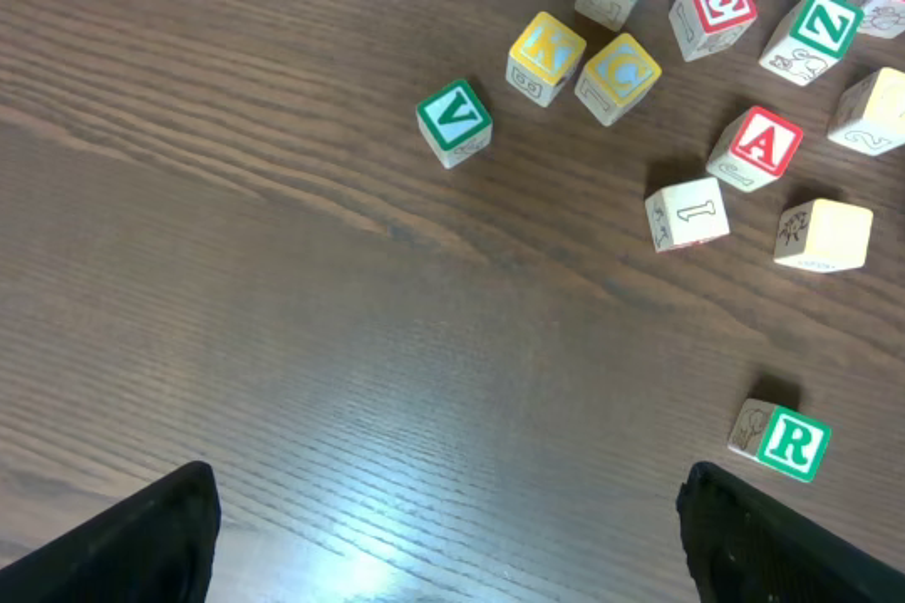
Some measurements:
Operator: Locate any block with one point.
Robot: (758, 146)
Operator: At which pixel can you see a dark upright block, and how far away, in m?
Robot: There isn't a dark upright block in this view.
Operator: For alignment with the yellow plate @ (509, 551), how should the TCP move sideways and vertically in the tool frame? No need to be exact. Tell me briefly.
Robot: I can't see the yellow plate here.
